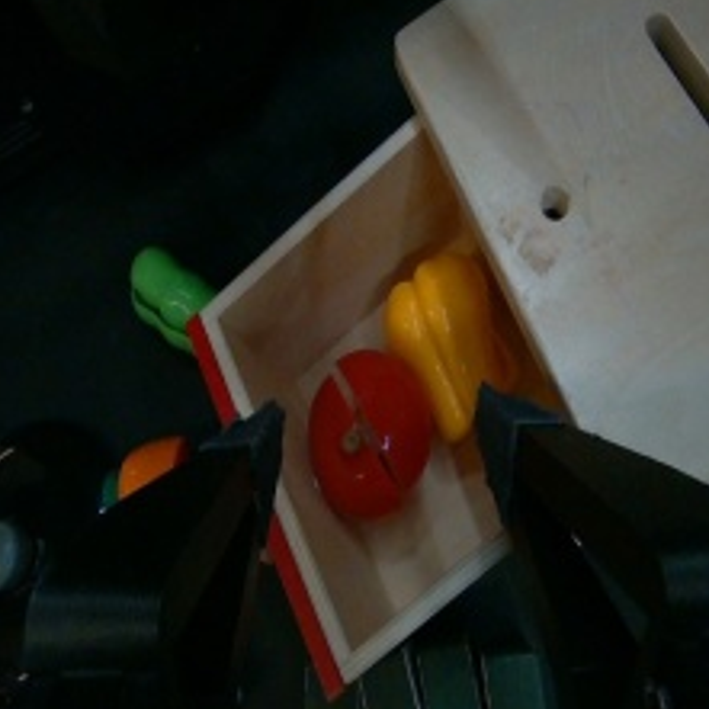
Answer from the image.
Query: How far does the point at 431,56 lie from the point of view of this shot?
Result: around 170 mm
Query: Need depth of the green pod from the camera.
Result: around 262 mm
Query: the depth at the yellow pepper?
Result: around 197 mm
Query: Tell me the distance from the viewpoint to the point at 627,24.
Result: around 160 mm
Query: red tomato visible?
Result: yes
